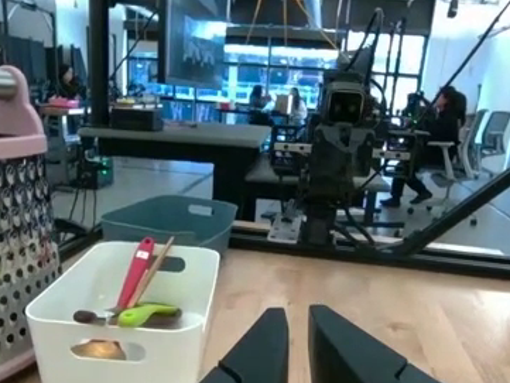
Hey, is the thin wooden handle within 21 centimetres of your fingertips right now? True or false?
False.
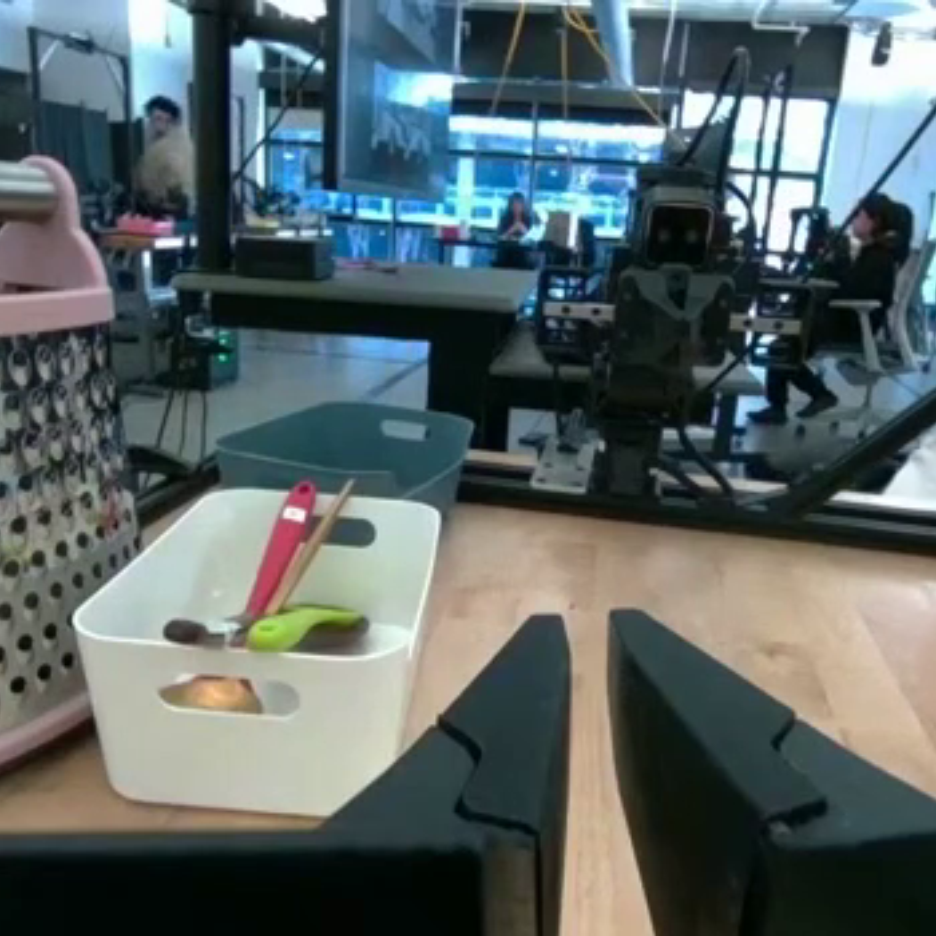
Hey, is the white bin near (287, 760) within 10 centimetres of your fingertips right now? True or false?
False.
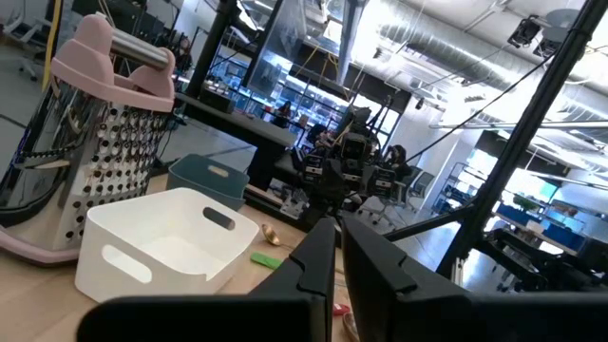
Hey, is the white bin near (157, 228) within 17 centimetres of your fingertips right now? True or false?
False.
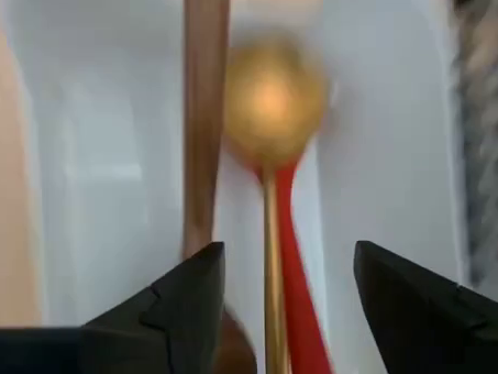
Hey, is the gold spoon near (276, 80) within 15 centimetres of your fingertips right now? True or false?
True.
